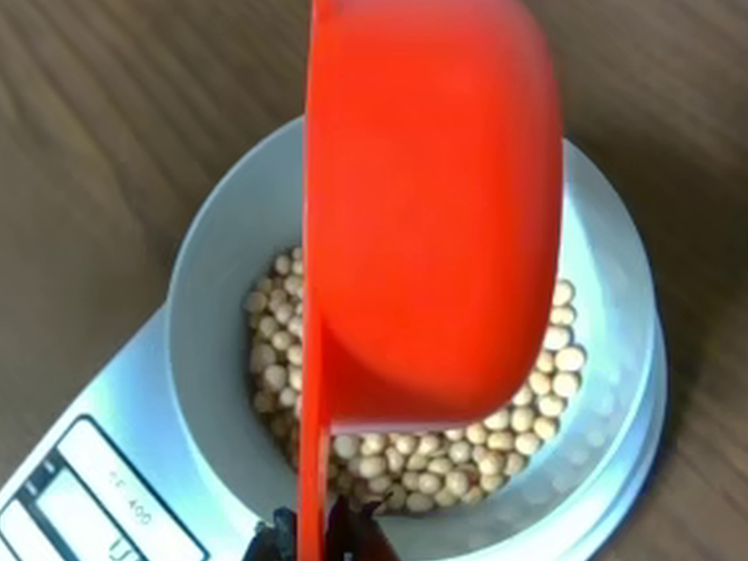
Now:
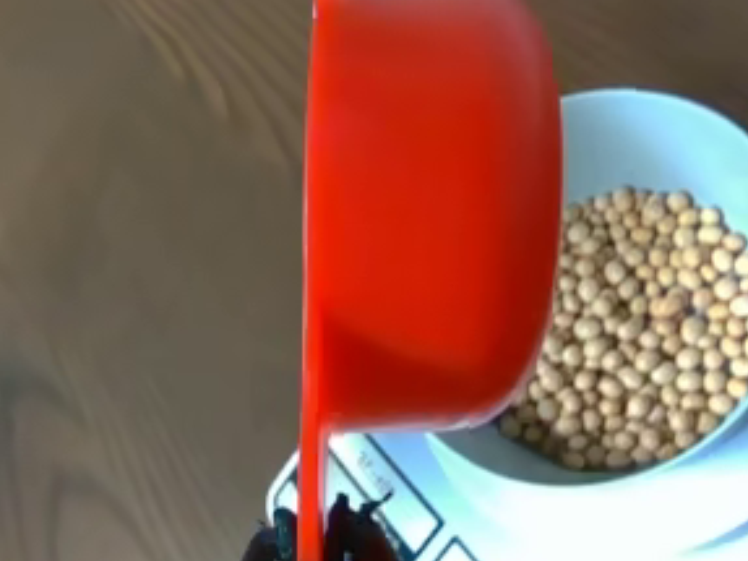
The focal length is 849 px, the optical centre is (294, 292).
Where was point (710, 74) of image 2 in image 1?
hidden
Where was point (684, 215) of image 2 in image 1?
hidden
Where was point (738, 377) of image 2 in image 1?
[546, 415]
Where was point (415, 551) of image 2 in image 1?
out of view
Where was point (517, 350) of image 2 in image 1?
on the gripper
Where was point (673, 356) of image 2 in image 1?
hidden
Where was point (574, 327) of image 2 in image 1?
hidden
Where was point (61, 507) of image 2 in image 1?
out of view
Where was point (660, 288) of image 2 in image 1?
hidden
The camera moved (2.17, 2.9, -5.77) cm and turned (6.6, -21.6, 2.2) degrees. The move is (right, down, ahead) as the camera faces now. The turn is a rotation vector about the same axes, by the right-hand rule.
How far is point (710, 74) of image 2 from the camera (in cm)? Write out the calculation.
Same point in image 1: hidden, so can't triangulate
Depth ≈ 32.2 cm
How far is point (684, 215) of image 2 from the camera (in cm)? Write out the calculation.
Same point in image 1: hidden, so can't triangulate
Depth ≈ 26.1 cm
